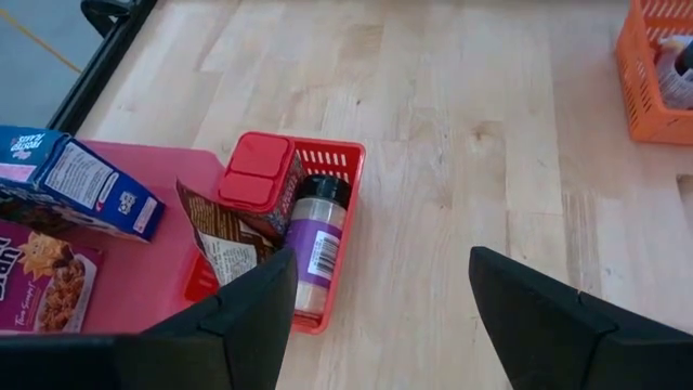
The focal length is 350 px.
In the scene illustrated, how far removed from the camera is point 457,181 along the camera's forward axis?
0.329 metres

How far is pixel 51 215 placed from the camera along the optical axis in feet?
1.058

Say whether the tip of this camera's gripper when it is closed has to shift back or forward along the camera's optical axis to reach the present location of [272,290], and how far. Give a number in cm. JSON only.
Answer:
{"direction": "back", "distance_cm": 2.8}

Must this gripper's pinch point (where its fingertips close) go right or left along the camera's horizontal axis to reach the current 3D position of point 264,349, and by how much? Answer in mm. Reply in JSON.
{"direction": "left", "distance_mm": 29}

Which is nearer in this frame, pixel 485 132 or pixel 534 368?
pixel 534 368

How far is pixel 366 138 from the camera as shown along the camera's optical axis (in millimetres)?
364

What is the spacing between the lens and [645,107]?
0.295m

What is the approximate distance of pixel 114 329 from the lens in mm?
307

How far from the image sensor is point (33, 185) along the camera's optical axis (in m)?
0.234

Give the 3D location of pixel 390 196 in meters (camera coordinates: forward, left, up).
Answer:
(0.331, -0.039, 0.002)

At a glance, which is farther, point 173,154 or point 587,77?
point 587,77

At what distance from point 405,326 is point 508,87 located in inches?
10.58

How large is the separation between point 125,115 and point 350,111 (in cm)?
27.6

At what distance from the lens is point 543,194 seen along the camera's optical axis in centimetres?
31.4

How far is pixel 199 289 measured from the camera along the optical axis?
26.2cm

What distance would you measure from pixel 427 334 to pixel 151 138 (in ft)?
1.187

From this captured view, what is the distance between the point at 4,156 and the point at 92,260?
113 millimetres

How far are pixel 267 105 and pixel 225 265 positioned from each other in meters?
0.226

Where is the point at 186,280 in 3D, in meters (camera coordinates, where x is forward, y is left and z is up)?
(0.256, 0.119, -0.060)

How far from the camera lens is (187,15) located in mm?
492

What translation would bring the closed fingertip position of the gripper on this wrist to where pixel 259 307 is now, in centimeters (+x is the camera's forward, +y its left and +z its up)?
(-3.5, 2.9, -0.4)

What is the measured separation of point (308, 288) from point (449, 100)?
248mm

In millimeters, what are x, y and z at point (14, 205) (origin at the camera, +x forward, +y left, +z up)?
(301, 290, -6)

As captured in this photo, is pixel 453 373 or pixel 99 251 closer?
pixel 453 373

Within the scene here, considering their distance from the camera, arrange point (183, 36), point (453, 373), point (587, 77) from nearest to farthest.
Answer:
point (453, 373)
point (587, 77)
point (183, 36)

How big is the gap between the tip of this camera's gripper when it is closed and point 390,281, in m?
0.196

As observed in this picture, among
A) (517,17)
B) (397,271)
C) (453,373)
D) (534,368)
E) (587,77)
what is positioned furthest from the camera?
(517,17)
